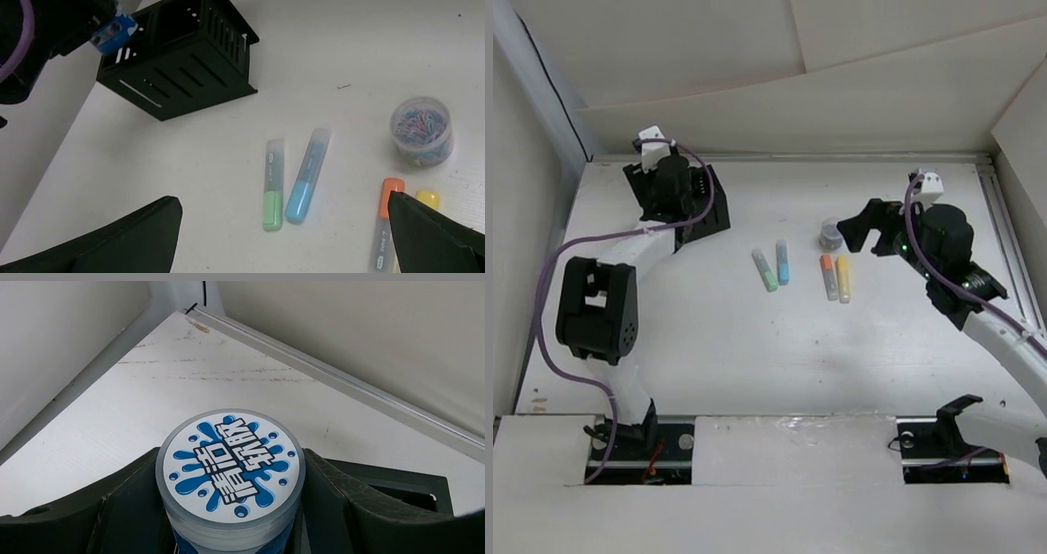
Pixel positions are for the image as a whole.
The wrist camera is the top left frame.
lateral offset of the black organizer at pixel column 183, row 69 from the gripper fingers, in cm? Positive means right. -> -14.5
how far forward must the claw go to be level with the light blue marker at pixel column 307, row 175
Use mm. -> 180
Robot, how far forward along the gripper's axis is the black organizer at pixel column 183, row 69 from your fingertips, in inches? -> 12.7
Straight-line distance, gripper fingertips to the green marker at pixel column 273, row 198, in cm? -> 29.6
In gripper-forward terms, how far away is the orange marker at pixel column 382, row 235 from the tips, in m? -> 0.094
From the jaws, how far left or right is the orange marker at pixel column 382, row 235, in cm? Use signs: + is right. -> 9.4
